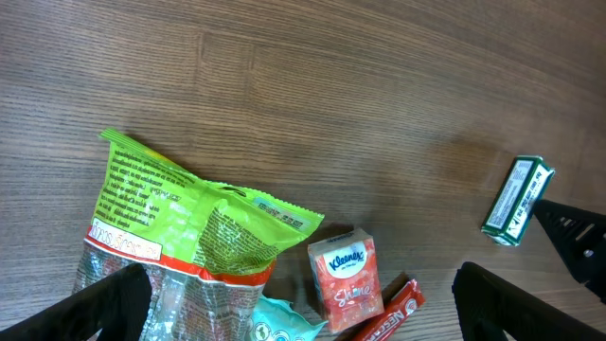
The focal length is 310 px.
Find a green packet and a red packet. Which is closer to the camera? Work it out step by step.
Green packet: pixel (209, 228), depth ≈ 18.7 cm
Red packet: pixel (342, 255), depth ≈ 24.3 cm
Compare the depths: 18.7 < 24.3
Closer: green packet
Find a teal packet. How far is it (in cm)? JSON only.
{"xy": [278, 325], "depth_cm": 23.2}
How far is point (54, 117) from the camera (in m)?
0.188
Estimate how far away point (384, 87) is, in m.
0.274
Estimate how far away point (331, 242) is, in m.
0.255
